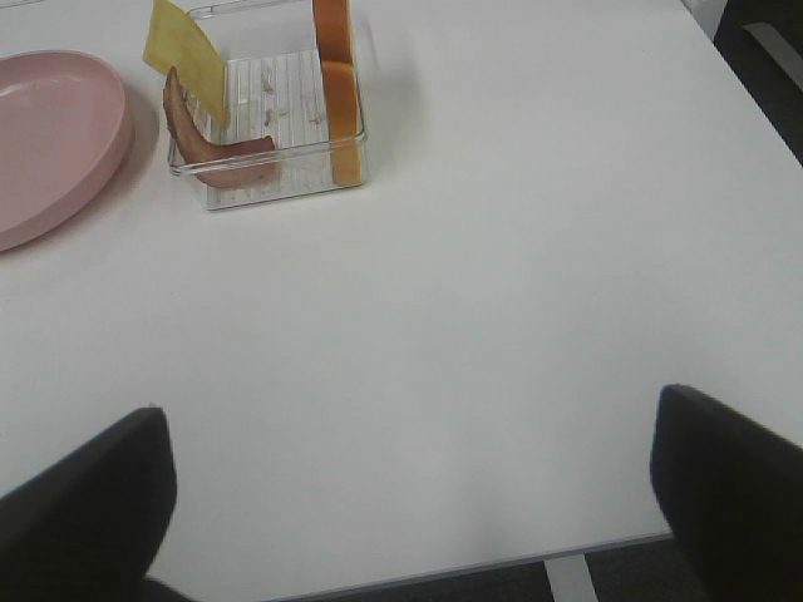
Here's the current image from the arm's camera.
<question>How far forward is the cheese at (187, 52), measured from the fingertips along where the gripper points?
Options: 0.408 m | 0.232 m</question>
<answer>0.408 m</answer>
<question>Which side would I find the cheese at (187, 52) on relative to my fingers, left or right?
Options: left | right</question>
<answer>left</answer>
